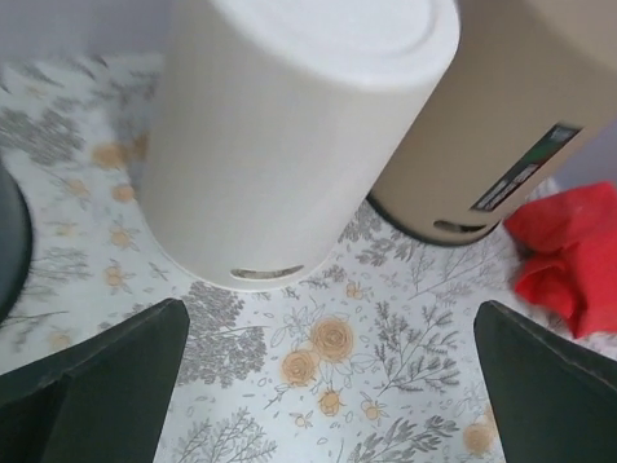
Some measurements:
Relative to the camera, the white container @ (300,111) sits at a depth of 26 centimetres.
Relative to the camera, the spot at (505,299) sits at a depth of 52 centimetres.
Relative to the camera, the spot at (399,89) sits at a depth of 26 centimetres.
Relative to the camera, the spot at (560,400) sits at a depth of 9 centimetres.
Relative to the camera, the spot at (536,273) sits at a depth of 52 centimetres.
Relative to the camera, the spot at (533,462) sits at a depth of 10 centimetres.
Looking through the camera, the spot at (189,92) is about 29 centimetres away.
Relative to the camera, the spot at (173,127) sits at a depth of 33 centimetres.
